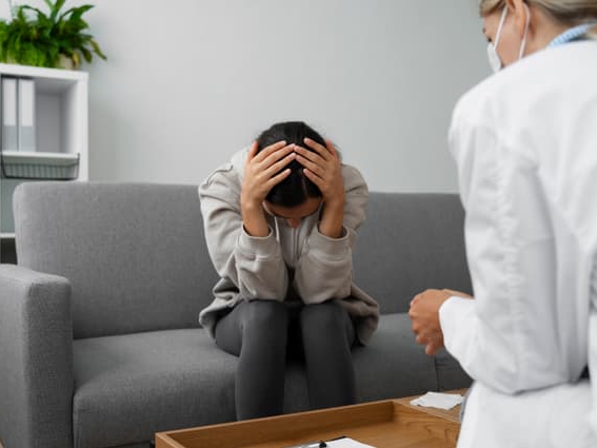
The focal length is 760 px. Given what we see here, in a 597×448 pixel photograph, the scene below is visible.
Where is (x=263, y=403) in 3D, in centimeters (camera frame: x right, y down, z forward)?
(-8, 41, 173)

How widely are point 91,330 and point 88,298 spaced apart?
90 mm

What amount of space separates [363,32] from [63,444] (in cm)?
302

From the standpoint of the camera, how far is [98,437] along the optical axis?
1660 mm

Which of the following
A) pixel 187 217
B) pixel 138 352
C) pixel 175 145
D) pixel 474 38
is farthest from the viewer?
pixel 474 38

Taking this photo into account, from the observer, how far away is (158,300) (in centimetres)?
228

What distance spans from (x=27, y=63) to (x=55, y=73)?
123mm

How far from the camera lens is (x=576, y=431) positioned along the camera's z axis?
2.32ft

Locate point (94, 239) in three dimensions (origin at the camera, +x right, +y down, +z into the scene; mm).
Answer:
(-592, 46, 2206)

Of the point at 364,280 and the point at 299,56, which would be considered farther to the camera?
the point at 299,56

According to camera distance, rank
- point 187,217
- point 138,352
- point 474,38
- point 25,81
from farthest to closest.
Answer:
point 474,38 → point 25,81 → point 187,217 → point 138,352

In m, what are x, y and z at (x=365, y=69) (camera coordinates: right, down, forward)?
(0.36, -0.84, 4.13)

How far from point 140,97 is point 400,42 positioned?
156 cm

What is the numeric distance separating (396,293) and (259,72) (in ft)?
5.22

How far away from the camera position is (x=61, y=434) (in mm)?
1668

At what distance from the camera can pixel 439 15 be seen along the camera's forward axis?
4.40 metres

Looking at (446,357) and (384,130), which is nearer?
(446,357)

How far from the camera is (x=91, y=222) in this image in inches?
87.1

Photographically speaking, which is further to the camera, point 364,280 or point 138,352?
point 364,280

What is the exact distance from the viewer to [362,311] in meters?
2.02

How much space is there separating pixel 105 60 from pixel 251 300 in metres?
1.92

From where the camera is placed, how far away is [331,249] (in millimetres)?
1887

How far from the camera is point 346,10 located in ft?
13.3
